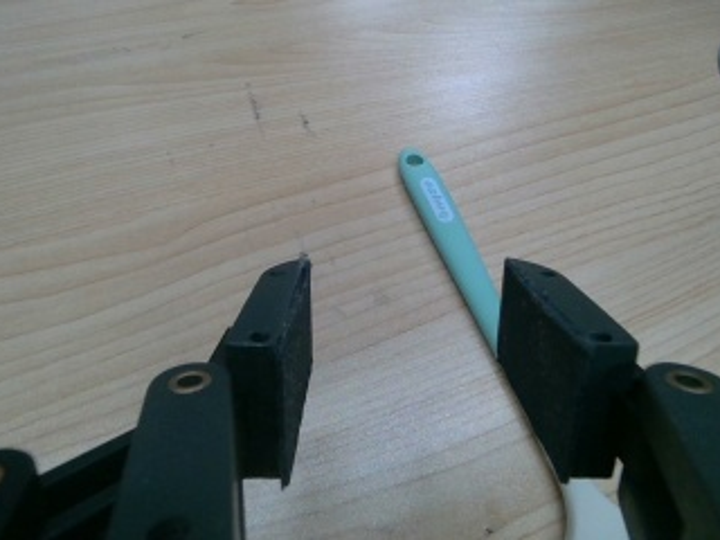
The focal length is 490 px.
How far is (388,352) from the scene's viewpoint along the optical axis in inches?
6.61

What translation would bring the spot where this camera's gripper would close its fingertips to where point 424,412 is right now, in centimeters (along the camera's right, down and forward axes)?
(1.2, 3.8, 4.2)

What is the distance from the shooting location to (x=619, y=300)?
0.18 meters

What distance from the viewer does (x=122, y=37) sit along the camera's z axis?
0.27m

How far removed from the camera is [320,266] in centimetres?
18.7

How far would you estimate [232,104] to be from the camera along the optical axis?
9.45 inches

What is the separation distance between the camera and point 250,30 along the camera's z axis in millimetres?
276

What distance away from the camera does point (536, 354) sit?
0.09 metres

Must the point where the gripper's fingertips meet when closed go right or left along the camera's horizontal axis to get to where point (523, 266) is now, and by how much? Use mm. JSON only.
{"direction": "right", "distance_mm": 26}

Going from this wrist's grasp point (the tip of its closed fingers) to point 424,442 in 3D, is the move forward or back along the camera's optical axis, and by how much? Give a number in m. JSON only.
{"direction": "forward", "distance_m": 0.037}

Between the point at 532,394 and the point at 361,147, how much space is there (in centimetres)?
15.8

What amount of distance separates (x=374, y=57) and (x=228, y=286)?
15.7cm

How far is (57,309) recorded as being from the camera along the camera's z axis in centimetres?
17.4

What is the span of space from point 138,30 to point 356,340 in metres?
0.23

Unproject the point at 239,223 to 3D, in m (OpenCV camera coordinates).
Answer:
(-0.049, -0.019, 0.198)

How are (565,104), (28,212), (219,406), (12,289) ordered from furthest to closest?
(565,104)
(28,212)
(12,289)
(219,406)

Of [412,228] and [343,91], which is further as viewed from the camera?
[343,91]

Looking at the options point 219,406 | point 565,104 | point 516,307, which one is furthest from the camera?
point 565,104

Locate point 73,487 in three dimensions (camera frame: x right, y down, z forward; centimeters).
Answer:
(-3.7, 2.8, 6.3)

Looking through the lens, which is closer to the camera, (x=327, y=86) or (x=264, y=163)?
(x=264, y=163)

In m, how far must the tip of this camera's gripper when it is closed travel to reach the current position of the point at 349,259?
0.08

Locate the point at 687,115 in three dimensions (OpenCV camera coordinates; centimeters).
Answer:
(16.3, -7.7, 24.3)

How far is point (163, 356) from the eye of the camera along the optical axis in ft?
0.54

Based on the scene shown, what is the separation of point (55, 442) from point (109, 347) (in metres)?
0.03

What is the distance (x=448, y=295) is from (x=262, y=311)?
0.11 meters

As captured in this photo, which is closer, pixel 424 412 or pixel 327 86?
pixel 424 412
